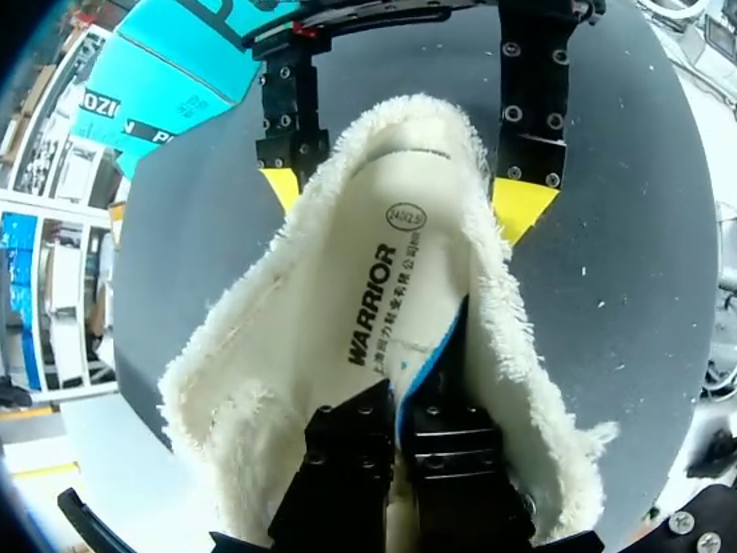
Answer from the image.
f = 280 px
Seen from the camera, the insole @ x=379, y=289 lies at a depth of 4 in.
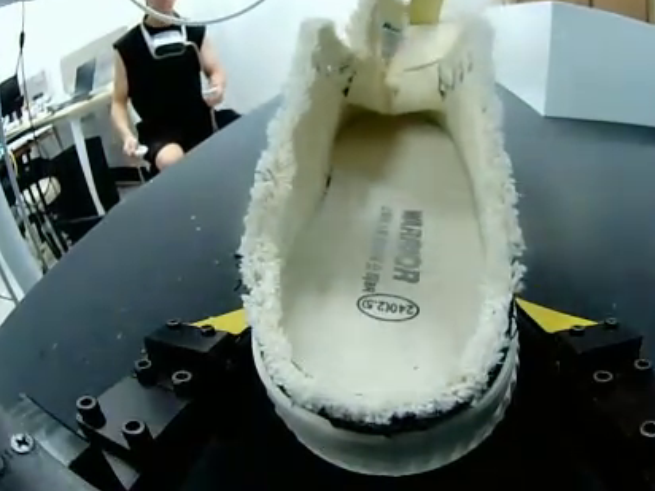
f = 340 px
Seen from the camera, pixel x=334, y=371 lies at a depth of 3 in.
